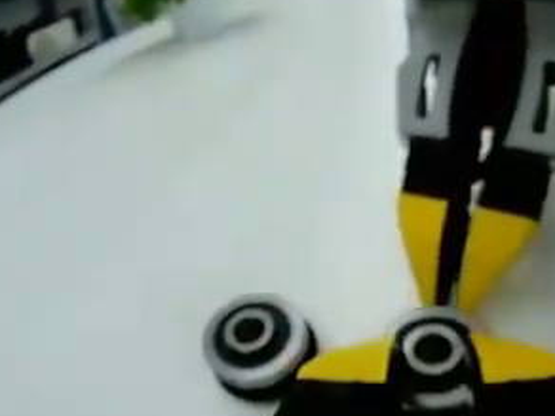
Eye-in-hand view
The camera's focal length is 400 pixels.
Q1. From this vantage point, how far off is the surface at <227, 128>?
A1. around 14.0 inches

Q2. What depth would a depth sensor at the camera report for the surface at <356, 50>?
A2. around 18.7 inches

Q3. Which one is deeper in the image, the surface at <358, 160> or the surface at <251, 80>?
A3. the surface at <251, 80>

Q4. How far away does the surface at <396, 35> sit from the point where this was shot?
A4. around 19.9 inches

